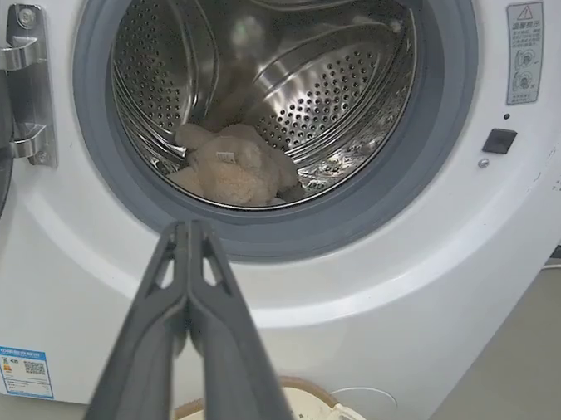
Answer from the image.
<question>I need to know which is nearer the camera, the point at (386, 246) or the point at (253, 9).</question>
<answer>The point at (386, 246).</answer>
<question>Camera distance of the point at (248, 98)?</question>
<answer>About 74.8 centimeters.</answer>
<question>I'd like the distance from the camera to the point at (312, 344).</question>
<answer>About 49.5 centimeters.</answer>
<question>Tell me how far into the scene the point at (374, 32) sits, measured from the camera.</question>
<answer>About 73.3 centimeters.</answer>
